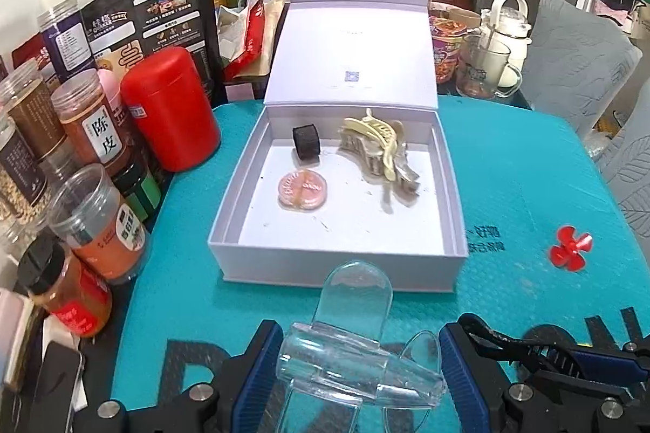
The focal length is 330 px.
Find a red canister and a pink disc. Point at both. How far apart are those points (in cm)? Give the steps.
Red canister: pixel (162, 91), depth ≈ 30.8 cm
Pink disc: pixel (303, 188), depth ≈ 36.1 cm
Offset in the image plane ≈ 20.3 cm
Depth offset = 36.1 − 30.8 = 5.3 cm
Straight-line distance = √(offset in the image plane² + depth offset²) = √(20.3² + 5.3²) = 21.0 cm
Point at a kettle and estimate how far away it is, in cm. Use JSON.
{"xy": [507, 28], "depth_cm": 46.9}
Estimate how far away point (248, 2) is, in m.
0.526
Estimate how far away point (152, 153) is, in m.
0.403
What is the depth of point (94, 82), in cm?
22.8
